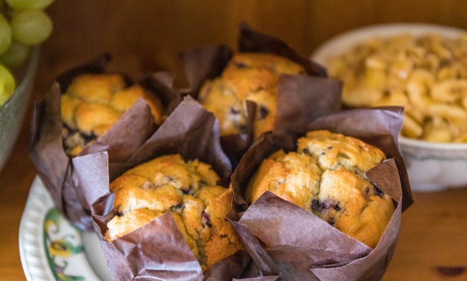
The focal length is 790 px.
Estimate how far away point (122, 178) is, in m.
0.415
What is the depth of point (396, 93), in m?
0.490
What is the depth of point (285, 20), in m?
0.577
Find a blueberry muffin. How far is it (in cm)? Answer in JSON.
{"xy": [329, 183], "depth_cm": 40.2}
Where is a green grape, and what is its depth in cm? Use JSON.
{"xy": [30, 27], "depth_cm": 44.1}
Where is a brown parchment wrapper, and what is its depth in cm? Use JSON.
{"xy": [110, 141], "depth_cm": 42.1}
